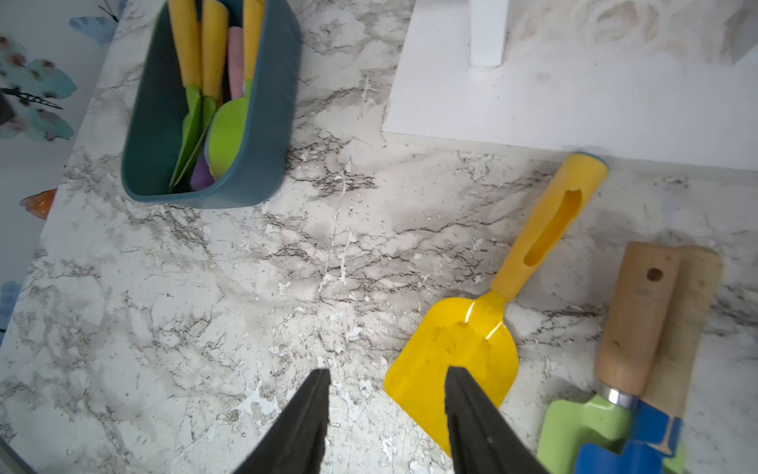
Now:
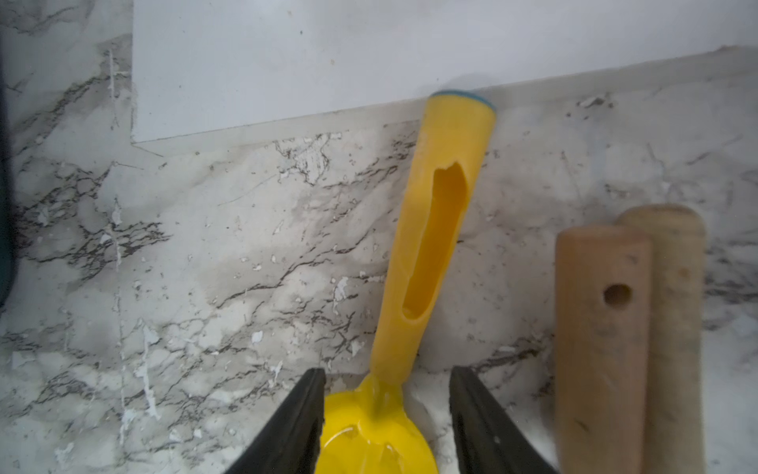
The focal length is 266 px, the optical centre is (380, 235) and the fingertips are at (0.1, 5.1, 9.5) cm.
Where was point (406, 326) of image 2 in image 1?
[523, 269]
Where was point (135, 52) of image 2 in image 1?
[394, 83]
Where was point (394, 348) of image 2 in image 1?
[511, 278]
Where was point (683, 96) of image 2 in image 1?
[740, 193]
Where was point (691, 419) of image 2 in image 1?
[685, 363]
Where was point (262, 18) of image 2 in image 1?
[475, 84]
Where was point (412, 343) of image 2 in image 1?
[522, 280]
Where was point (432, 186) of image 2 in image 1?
[562, 197]
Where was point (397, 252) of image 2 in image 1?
[530, 227]
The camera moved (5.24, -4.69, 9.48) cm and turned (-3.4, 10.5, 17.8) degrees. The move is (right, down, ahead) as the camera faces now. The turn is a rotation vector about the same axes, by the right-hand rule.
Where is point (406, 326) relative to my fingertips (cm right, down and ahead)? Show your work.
Match in image 1: (523, 269)
Lens distortion: small
Corrected for the turn = (523, 269) rotated by (3.4, -10.5, -17.8) degrees = (467, 217)
Parallax in y = 217 - 326 = -109 px
Pixels from centre = 217 - 235 = -18 px
Depth = (focal length * move down - pixels from centre * move ahead) / parallax = (266 * (-4.69) - (-18) * 9.48) / (-109) = (-1247.54 - (-170.64)) / (-109) = -1076.9 / (-109) = 9.9 cm
Right of the camera ≈ 1.0 cm
Down from the camera ≈ 3.2 cm
From the fingertips = (right, down, depth) - fingertips = (1.0, 3.2, 9.9) - (0.1, 5.1, 9.5) = (0.9, -1.9, 0.4) cm
Between the fingers? maybe
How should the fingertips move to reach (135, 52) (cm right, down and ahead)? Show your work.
Match in image 1: (394, 83)
Lens distortion: small
Corrected for the turn = (394, 83) rotated by (3.4, -10.5, -17.8) degrees = (293, 68)
Parallax in x = 293 - 135 = 158 px
Pixels from centre = 293 - 380 = -87 px
Depth = (focal length * move right - pixels from centre * move ahead) / parallax = (266 * 5.24 - (-87) * 9.48) / 158 = (1393.84 - (-824.76)) / 158 = 2218.6 / 158 = 14.0 cm
Right of the camera ≈ -13.0 cm
Down from the camera ≈ -9.0 cm
From the fingertips = (right, down, depth) - fingertips = (-13.0, -9.0, 14.0) - (0.1, 5.1, 9.5) = (-13.1, -14.1, 4.5) cm
Between the fingers? no
